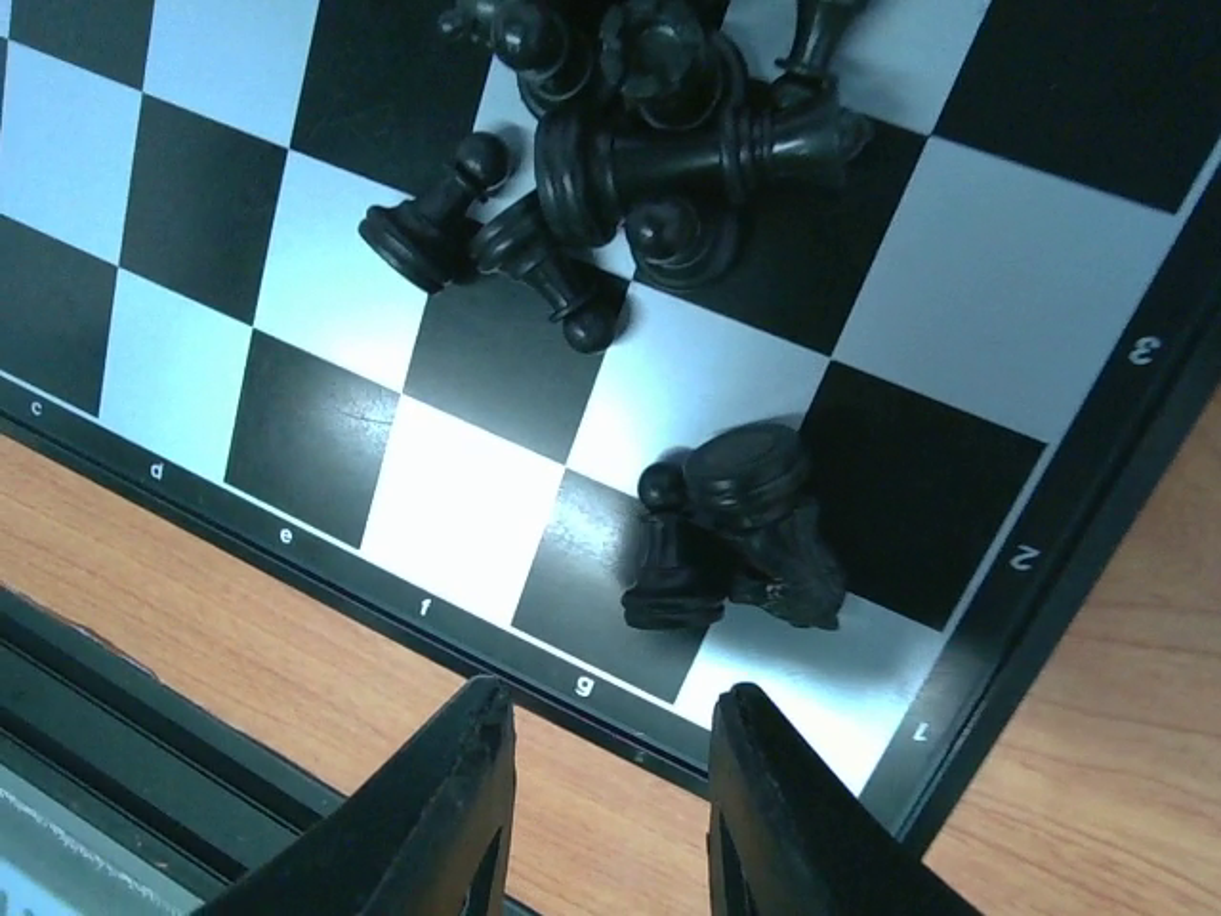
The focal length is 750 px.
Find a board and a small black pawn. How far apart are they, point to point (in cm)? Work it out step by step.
Board: at (968, 319), depth: about 10.1 cm
Small black pawn: at (516, 247), depth: about 10.2 cm
Offset in the image plane: about 6.2 cm
Depth offset = 10.2 - 10.1 = 0.1 cm
Distance = sqrt(offset in the image plane^2 + depth offset^2) = sqrt(6.2^2 + 0.1^2) = 6.2 cm
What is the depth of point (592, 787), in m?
0.153
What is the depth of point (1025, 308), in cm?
9.9
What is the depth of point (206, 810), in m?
0.189
